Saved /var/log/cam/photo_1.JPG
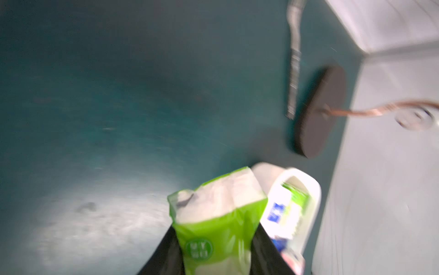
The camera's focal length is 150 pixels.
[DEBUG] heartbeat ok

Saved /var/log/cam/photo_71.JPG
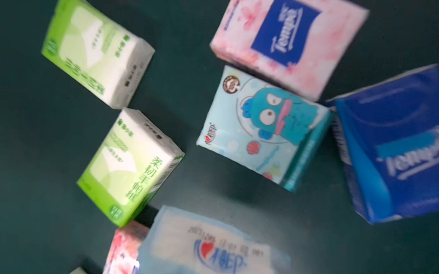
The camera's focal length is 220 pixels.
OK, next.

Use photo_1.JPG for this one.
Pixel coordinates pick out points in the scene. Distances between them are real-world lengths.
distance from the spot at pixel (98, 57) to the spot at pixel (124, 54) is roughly 22 mm
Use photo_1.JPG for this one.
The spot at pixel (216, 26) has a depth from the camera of 192 mm.
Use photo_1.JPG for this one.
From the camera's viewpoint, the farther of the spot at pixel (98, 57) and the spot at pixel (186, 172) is the spot at pixel (186, 172).
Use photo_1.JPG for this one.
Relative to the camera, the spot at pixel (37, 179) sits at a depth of 131 mm.
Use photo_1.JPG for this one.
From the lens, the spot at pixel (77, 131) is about 140 mm away.
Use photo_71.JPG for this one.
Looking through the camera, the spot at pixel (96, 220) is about 192 mm away.
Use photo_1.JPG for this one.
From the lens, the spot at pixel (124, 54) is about 148 mm away.
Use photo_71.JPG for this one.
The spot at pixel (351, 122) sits 136 mm from the camera.
